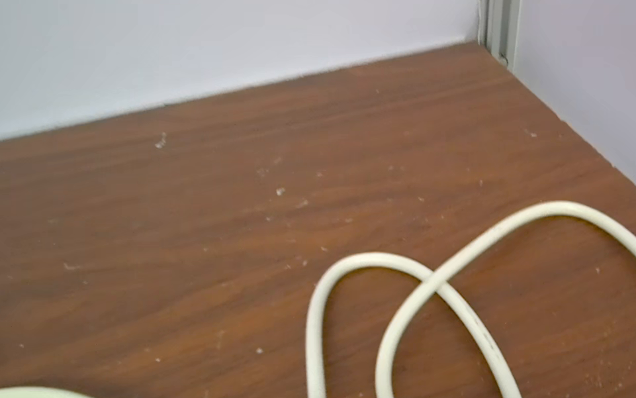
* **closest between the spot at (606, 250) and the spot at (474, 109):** the spot at (606, 250)
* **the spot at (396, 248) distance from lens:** 0.257 meters
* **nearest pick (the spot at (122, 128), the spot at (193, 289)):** the spot at (193, 289)
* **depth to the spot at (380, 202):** 0.294 meters
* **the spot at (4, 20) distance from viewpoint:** 0.422 meters
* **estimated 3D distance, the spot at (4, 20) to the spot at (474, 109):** 0.373 meters
